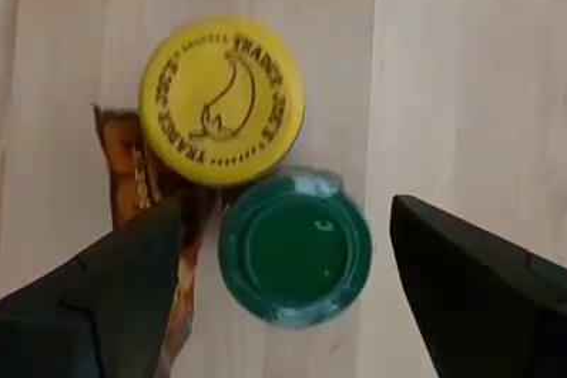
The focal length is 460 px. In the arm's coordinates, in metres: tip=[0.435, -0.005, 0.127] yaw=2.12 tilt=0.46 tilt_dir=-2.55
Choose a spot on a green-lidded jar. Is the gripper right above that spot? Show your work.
Green-lidded jar: at (294, 247)
Spot straight below the gripper: (279, 208)
Offset right in the image ≈ 0.004 m
Offset up in the image ≈ -0.011 m
Image right, in the arm's axes = (cos(yaw), sin(yaw)) = (cos(2.12), sin(2.12)) = (-0.522, 0.853)
Image up, in the arm's axes = (-sin(yaw), cos(yaw)) = (-0.853, -0.522)
Move = offset right × image right + offset up × image up = 0.004 × (-0.522, 0.853) + (-0.011) × (-0.853, -0.522) = (0.007, 0.009) m
Goal = tip + move = (0.435, -0.005) + (0.007, 0.009) = (0.442, 0.004) m
Distance to move = √(0.007² + 0.009²) = 0.011 m
Lined up (within 0.02 m)? 0.011 < 0.02, so yes
